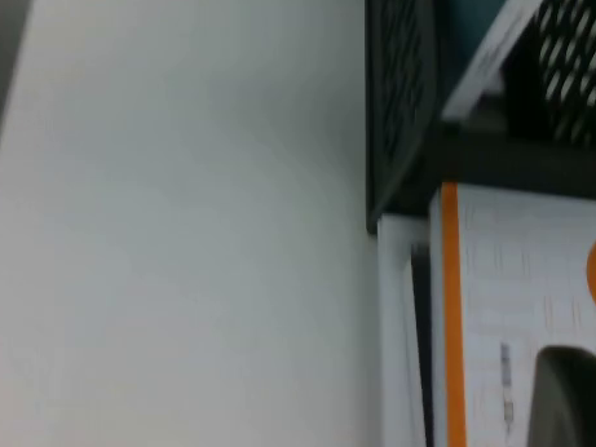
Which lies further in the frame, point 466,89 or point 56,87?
point 56,87

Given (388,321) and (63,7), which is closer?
(388,321)

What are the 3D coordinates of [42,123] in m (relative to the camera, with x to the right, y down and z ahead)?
(-0.128, -0.050, 0.387)

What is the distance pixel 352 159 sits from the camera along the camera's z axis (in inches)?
15.78

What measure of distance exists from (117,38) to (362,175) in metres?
0.154

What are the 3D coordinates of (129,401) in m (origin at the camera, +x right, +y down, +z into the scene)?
(-0.070, 0.074, 0.327)

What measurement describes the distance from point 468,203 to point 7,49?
1.646ft

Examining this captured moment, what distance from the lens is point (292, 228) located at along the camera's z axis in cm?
37.6

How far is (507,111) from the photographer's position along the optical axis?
41.0cm

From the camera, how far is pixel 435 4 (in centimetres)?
30.7

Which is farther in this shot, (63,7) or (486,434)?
(63,7)

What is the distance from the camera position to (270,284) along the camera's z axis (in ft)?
1.182

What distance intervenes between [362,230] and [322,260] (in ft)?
0.088

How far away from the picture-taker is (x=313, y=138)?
404 mm

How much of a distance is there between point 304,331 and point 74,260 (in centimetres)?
10.9

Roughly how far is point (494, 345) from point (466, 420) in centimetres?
3.2

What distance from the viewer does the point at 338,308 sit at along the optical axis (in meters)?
0.359

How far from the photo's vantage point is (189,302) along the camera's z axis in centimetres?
35.1

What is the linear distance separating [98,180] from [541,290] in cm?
20.9

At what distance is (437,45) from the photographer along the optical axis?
29.9 cm

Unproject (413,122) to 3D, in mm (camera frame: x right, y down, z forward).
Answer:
(47, -42, 315)
